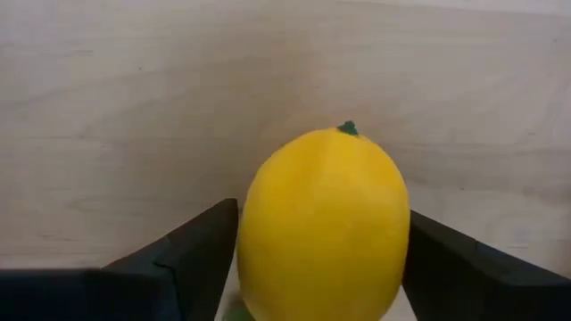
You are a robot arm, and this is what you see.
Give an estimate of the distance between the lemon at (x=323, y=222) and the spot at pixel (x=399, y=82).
It comes to 6.3 cm.
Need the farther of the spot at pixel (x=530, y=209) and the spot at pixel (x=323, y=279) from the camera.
The spot at pixel (x=530, y=209).
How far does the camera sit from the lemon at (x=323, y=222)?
7.8 cm from the camera.
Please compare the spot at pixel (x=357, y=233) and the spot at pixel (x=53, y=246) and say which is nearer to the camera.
It looks like the spot at pixel (x=357, y=233) is nearer.
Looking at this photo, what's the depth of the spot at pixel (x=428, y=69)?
It's about 10.7 cm away.
